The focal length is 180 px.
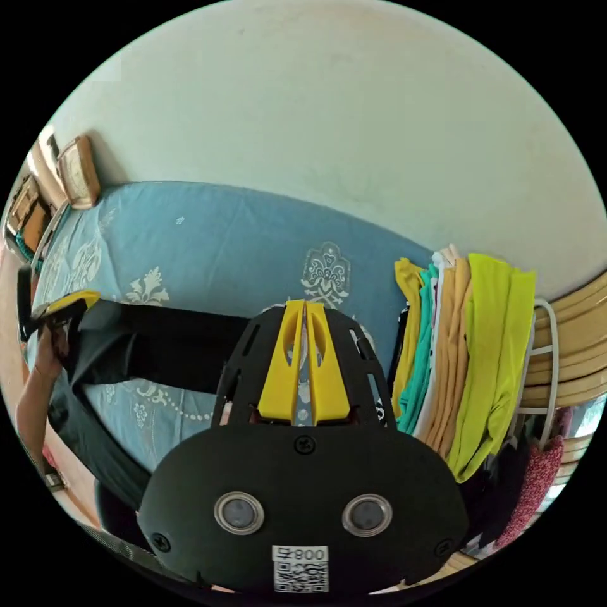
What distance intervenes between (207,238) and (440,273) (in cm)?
55.6

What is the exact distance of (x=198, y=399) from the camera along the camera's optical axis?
301 millimetres

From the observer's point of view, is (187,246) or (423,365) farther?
(187,246)

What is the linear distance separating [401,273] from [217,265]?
0.45 m

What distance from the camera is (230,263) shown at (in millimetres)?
380

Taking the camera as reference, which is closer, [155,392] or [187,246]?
[155,392]

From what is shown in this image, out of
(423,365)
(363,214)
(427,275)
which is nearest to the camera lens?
(423,365)

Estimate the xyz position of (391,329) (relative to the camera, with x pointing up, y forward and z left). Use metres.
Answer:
(-0.048, 0.393, -0.205)

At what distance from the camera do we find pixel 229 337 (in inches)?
13.48

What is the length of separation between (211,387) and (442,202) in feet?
2.42

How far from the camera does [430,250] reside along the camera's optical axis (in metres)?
0.48

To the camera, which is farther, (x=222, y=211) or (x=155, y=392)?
(x=222, y=211)

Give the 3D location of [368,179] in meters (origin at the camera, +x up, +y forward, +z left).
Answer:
(0.344, 0.383, -0.169)

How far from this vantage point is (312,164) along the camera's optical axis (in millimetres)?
380

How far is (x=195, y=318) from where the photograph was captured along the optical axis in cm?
34.1

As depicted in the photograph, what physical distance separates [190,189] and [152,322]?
0.43m

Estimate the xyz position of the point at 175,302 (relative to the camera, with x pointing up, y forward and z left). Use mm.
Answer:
(14, 343, 299)

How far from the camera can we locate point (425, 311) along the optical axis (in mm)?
325

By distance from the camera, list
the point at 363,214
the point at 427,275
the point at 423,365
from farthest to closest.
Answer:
1. the point at 363,214
2. the point at 427,275
3. the point at 423,365

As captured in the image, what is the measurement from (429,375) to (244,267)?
0.44 meters

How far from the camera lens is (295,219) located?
1.416 ft

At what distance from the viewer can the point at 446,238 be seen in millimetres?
442

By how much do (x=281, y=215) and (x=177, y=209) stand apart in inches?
12.81
